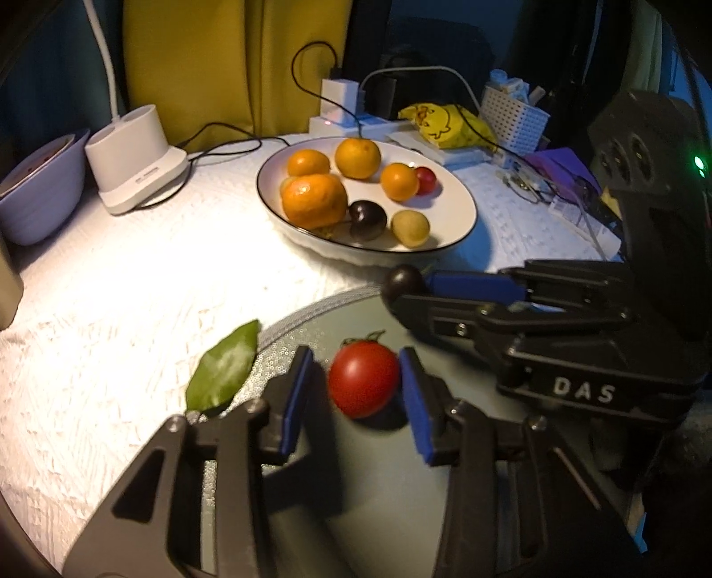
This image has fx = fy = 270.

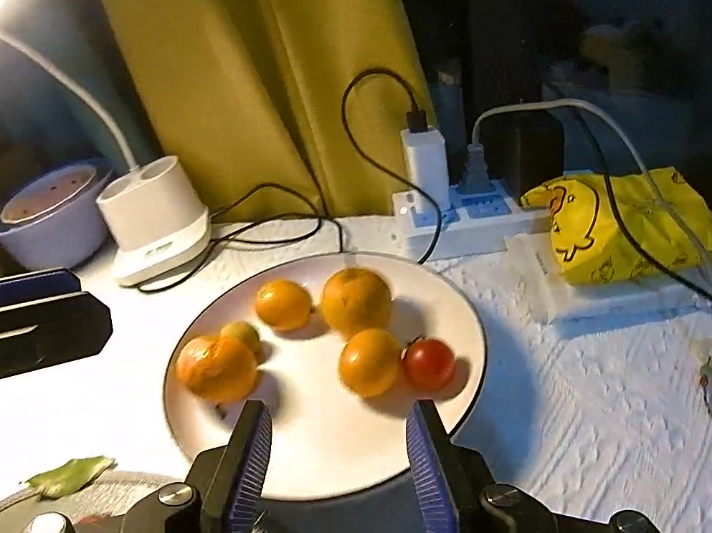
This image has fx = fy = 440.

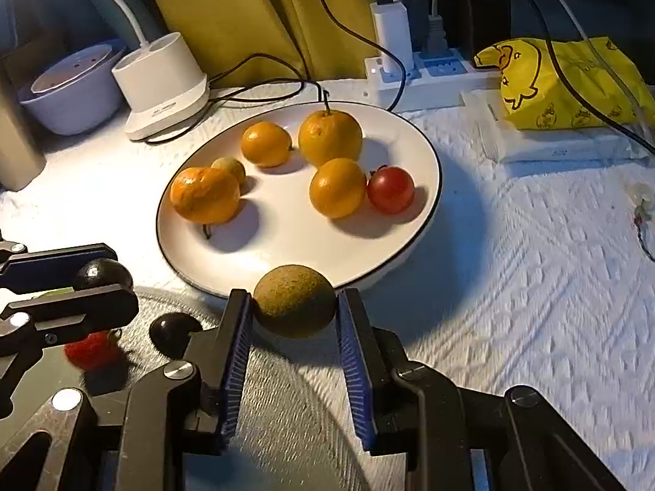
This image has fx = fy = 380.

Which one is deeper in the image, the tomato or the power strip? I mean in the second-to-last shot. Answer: the power strip
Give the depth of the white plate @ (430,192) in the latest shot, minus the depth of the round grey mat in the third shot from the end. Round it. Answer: 10 cm
